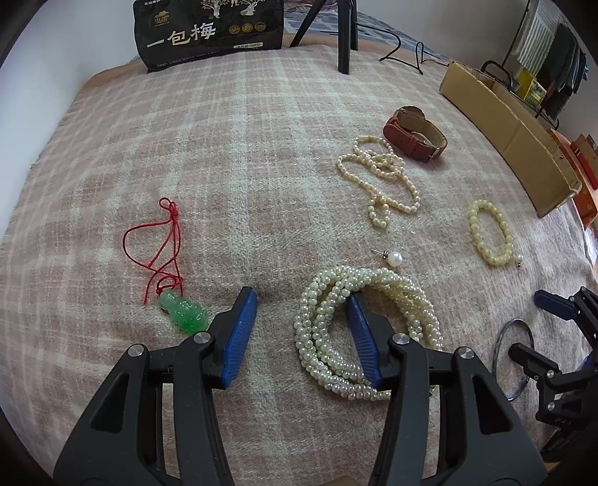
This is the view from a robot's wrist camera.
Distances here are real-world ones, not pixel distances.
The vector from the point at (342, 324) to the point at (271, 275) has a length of 45 millimeters.
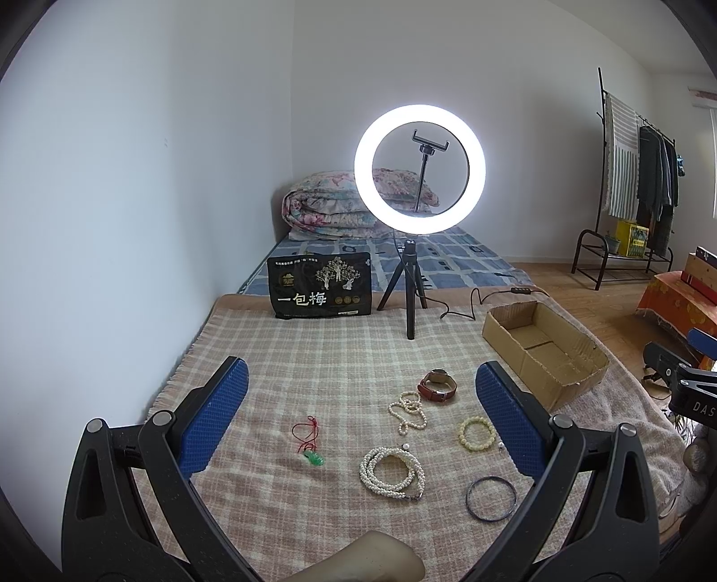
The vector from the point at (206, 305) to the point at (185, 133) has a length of 417 millimeters.
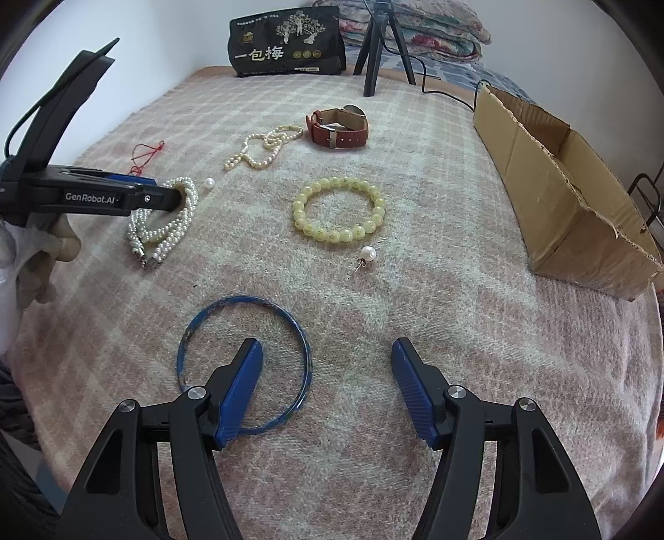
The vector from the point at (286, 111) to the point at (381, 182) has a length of 173 millimeters.
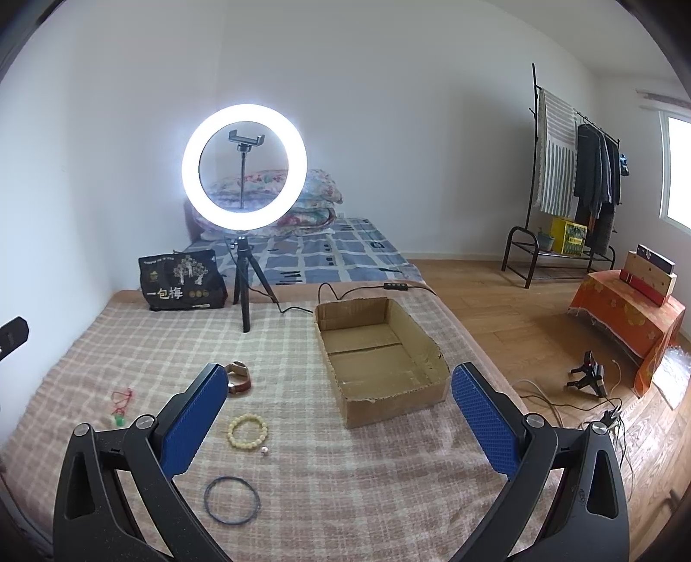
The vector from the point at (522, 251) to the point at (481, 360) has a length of 2030 millimeters.
